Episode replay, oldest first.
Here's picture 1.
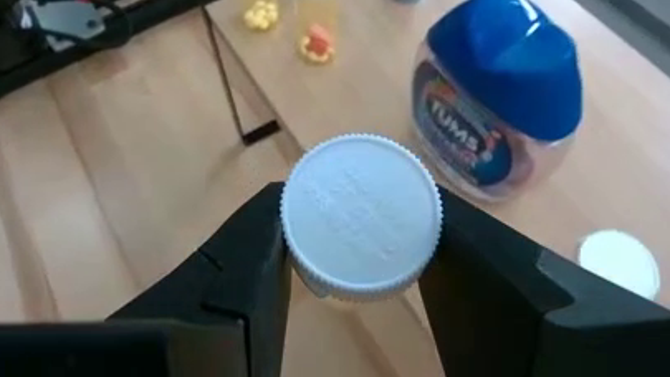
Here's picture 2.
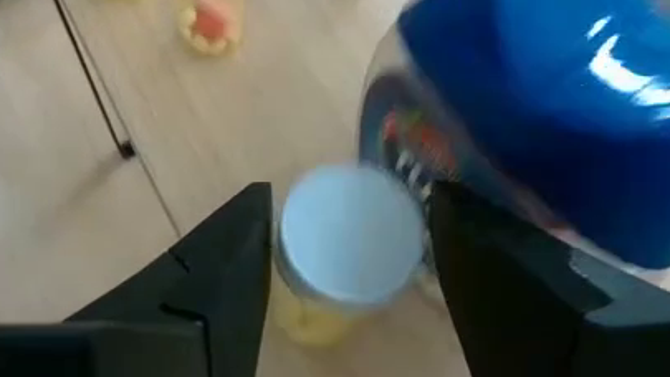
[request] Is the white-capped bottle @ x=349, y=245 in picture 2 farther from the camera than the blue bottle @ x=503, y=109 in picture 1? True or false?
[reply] False.
